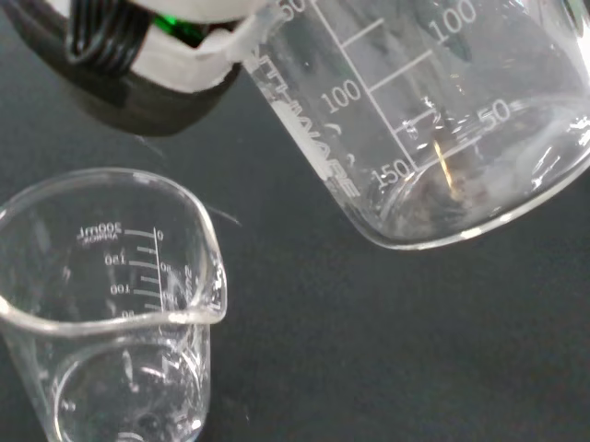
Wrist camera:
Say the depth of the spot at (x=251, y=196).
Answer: ~0.345 m
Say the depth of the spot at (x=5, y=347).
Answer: ~0.251 m
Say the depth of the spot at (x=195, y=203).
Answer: ~0.329 m
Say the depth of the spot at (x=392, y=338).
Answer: ~0.278 m
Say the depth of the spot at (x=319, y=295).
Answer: ~0.293 m
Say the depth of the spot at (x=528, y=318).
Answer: ~0.297 m
